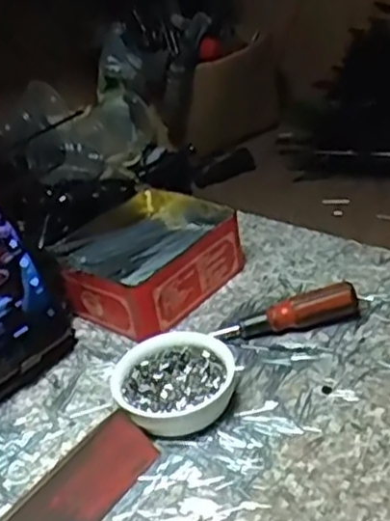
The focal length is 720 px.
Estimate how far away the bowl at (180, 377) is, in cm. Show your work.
Edge pixels: (109, 384), (236, 384)
Real size ≈ 7.6 cm
Apparent size = 236 − 109 = 127 px
Distance = focal length × real size / apparent size = 720 × 7.6 / 127 = 43.1 cm
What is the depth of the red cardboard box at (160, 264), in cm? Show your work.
Edge pixels: (73, 310), (234, 210)
Real size ≈ 14.7 cm
Apparent size = √((234 − 73)² + (310 − 210)²) = 190 px
Distance = focal length × real size / apparent size = 720 × 14.7 / 190 = 55.7 cm
